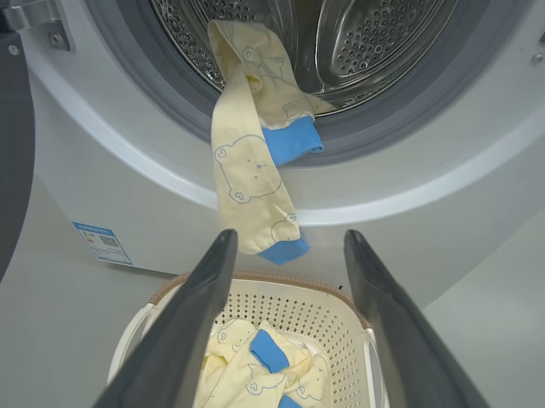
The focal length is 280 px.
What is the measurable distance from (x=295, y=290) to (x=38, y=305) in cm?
44.2

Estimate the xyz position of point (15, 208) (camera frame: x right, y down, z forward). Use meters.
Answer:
(-0.222, 0.004, 0.245)

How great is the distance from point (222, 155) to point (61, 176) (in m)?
0.22

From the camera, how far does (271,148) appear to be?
275 millimetres

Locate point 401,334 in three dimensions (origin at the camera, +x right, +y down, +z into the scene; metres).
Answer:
(0.031, 0.032, 0.066)

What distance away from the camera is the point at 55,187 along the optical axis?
1.215 ft

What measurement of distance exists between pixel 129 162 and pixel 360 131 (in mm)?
252

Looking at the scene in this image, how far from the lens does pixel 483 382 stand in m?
0.44

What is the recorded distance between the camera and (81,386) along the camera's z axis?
419 millimetres

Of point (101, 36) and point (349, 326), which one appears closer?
point (101, 36)

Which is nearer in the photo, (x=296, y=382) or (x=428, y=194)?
(x=428, y=194)

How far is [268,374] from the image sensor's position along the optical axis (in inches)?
15.18

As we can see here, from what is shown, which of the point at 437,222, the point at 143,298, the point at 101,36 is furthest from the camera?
the point at 143,298

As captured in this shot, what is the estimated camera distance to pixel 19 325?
46.3 cm

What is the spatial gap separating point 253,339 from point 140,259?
233 mm

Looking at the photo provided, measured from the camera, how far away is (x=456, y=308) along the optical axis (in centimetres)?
53.0

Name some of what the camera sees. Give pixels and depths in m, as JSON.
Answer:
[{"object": "drum", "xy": [376, 39], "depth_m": 0.515}, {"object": "blue-edged sticker", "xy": [102, 242], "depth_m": 0.465}]

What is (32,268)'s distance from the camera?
523 mm
